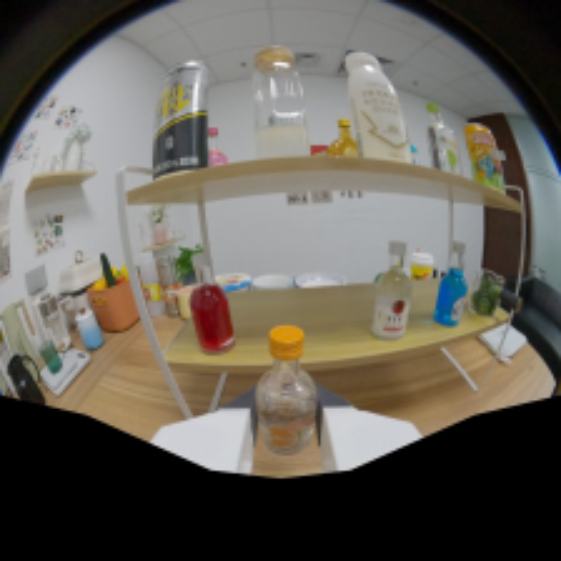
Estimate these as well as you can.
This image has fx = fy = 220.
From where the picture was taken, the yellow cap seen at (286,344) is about 8.8 centimeters away.
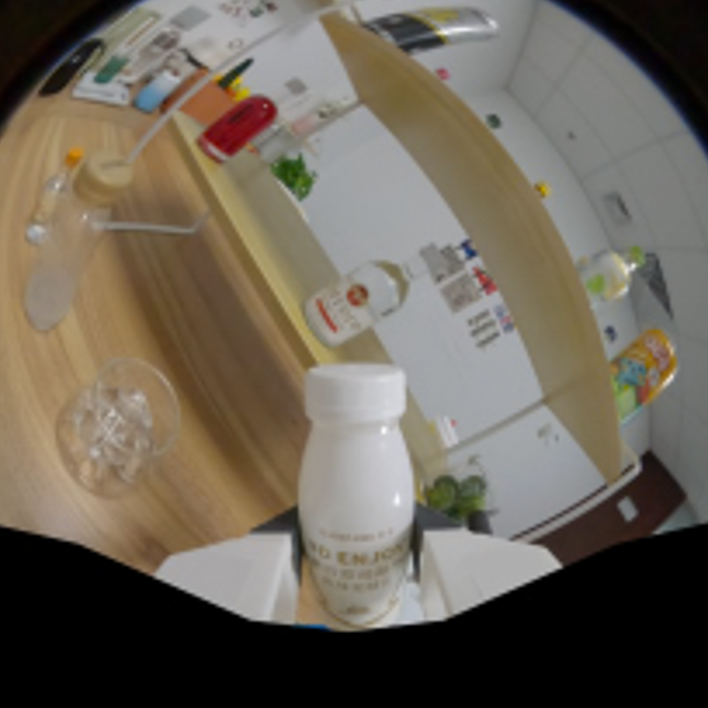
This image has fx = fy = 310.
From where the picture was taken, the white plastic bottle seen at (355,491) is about 8.7 centimeters away.
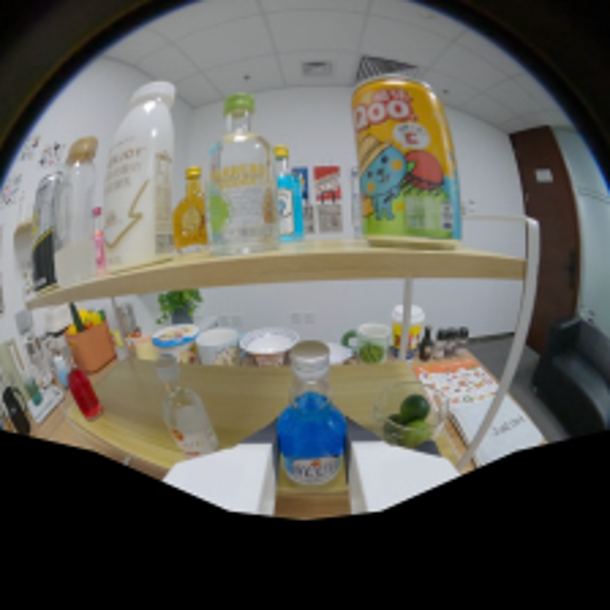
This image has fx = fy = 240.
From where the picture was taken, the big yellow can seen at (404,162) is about 8.2 centimeters away.
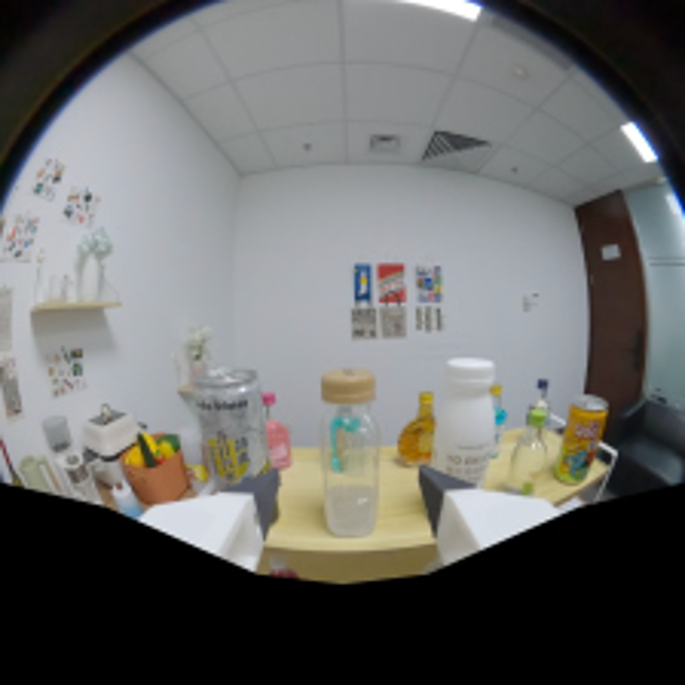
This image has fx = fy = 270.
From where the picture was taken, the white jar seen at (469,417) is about 17.7 centimeters away.
